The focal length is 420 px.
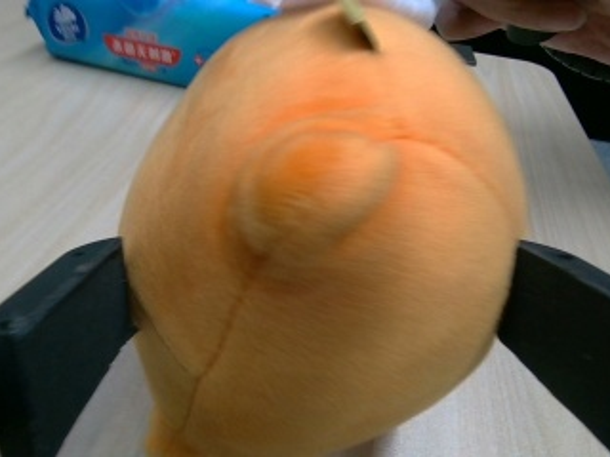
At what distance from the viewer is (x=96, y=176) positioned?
8.73 inches

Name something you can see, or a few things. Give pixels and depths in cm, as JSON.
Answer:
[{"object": "toy", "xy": [319, 237], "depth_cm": 6.2}]

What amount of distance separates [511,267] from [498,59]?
0.399 meters

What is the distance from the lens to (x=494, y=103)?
1.124 feet

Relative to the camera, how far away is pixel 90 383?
71mm

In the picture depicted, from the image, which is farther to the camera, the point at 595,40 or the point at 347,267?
the point at 595,40

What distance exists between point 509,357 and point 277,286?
143mm

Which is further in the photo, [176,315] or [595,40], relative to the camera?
[595,40]

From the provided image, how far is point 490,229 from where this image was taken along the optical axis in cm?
7.6

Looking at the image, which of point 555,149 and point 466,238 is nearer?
point 466,238

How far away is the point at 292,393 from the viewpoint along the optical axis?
69mm

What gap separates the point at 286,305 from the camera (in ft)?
0.220

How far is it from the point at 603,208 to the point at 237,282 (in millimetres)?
266

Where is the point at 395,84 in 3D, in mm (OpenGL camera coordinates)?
(16, 25, -74)

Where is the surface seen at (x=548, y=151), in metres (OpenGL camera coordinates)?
(0.167, 0.053, -0.297)

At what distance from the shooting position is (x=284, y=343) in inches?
2.67

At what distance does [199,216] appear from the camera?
0.071 metres

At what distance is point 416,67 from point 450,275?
3.9 centimetres
